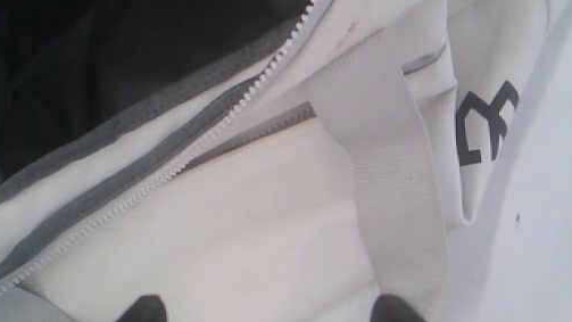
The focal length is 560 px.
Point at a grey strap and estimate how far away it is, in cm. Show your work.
Position in the image: (384, 172)
Edge pixels: (354, 196), (434, 167)
Span in the image = √((434 - 354)² + (196 - 167)²) = 85 px
True span ≈ 3.9 cm
Depth = focal length × true span / span in the image = 560 × 3.9 / 85 = 25.7 cm
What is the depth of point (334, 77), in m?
0.221
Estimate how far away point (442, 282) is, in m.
0.263
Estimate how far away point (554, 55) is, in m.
0.285
